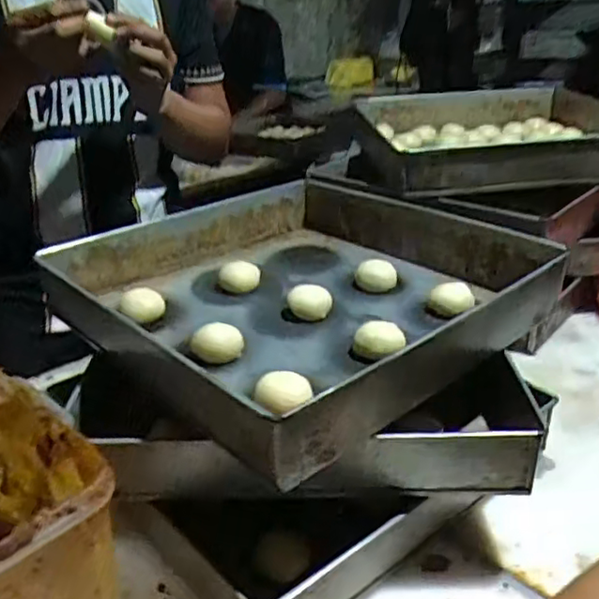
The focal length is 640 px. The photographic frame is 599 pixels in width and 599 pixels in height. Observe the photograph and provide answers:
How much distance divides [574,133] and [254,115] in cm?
146.1

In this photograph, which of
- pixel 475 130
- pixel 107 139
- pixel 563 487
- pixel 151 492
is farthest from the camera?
pixel 475 130

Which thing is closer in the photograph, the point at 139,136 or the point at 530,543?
the point at 530,543

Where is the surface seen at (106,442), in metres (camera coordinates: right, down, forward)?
(-0.156, 0.116, 0.519)

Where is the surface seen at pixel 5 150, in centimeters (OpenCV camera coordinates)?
(-45.7, -23.1, 99.5)

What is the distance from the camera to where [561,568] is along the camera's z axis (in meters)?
0.584

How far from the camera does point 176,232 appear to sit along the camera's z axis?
82.9 cm

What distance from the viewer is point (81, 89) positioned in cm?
98.9

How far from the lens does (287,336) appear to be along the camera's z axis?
677 mm

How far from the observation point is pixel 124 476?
0.544 metres

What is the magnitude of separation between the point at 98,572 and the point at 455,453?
29.1 cm

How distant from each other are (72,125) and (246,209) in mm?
334

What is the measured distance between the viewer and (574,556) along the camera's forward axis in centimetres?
59.4

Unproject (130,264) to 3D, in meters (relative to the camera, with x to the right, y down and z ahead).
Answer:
(-0.209, -0.043, 0.792)

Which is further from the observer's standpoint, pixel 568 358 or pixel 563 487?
pixel 568 358

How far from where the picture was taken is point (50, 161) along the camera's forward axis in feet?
3.335

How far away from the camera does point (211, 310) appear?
0.741 meters

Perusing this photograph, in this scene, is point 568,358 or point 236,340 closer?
point 236,340

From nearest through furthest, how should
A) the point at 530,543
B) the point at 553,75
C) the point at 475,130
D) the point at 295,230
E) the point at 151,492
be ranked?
the point at 151,492 < the point at 530,543 < the point at 295,230 < the point at 475,130 < the point at 553,75

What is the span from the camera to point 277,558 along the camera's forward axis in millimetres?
571

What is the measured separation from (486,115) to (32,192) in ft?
2.924

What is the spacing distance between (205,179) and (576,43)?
3.847 ft

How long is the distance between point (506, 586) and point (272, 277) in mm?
427
